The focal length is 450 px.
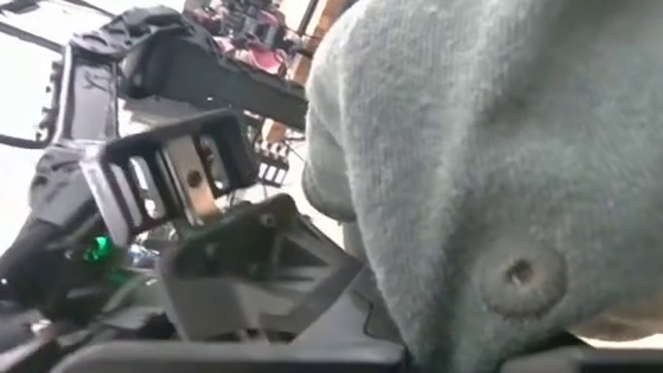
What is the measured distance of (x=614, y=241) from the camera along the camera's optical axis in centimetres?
5.8

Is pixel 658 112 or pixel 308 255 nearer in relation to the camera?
pixel 658 112

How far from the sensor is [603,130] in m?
0.060

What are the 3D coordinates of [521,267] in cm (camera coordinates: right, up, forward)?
(2.6, -1.1, 6.1)

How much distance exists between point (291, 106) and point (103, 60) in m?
0.194

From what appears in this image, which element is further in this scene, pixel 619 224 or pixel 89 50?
pixel 89 50

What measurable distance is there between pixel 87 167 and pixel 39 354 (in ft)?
0.267

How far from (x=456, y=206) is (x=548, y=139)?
0.053ft

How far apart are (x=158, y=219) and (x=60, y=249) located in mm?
96

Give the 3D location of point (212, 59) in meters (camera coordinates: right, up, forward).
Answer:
(-0.119, 0.129, 0.468)

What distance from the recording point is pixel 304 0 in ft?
6.012

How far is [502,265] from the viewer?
0.201ft

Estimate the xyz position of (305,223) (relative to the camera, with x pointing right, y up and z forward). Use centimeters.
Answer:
(-0.9, -1.3, 16.4)

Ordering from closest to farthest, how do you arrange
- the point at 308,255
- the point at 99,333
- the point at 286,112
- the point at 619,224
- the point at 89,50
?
the point at 619,224 < the point at 308,255 < the point at 99,333 < the point at 89,50 < the point at 286,112

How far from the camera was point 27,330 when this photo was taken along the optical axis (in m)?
0.195

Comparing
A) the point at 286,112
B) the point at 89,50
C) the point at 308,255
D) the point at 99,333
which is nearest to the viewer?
the point at 308,255

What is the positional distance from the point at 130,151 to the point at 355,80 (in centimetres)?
12.2

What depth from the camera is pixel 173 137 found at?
172mm

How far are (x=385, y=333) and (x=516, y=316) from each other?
19 mm

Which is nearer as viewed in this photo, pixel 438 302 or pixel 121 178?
pixel 438 302

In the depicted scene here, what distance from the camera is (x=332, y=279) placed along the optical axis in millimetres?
141

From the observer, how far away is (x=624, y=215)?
5.8 centimetres

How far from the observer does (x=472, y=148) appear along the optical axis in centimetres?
6.3
